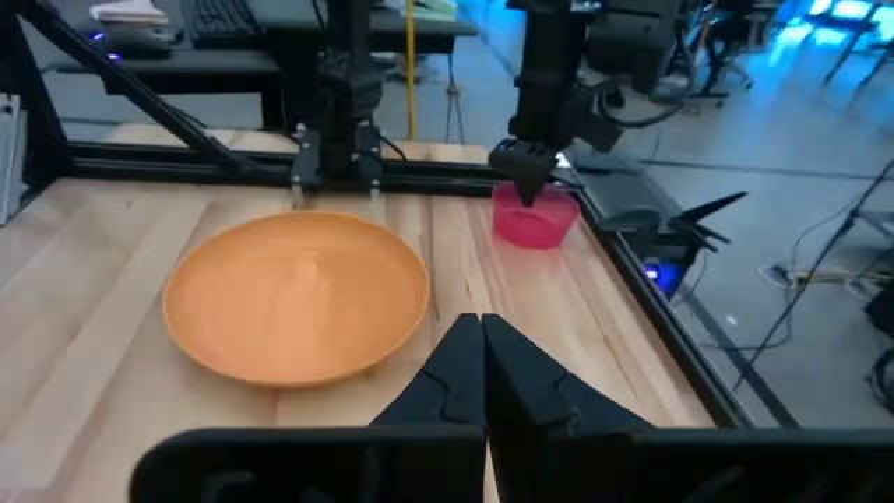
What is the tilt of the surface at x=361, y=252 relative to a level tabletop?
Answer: 22°.
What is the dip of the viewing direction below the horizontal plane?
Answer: 36°.
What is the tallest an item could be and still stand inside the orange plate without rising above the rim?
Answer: 25 millimetres.
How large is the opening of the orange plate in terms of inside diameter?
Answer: 233 millimetres.
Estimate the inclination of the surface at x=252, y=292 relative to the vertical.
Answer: 87°.
